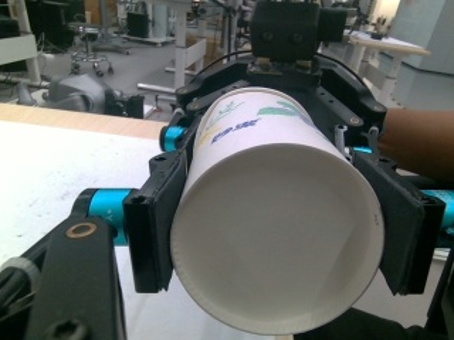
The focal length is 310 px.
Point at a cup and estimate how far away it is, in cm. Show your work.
Pixel: (277, 231)
Opposite edges: (183, 190), (382, 242)
Span in pixels = sqrt((382 - 183)^2 + (242 - 190)^2) = 206 px
Actual span: about 5.2 cm
Depth = focal length * actual span / span in pixels = 310 * 5.2 / 206 = 7.8 cm
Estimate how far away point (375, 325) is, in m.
0.36
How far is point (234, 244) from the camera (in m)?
0.08
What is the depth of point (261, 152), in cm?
7.1
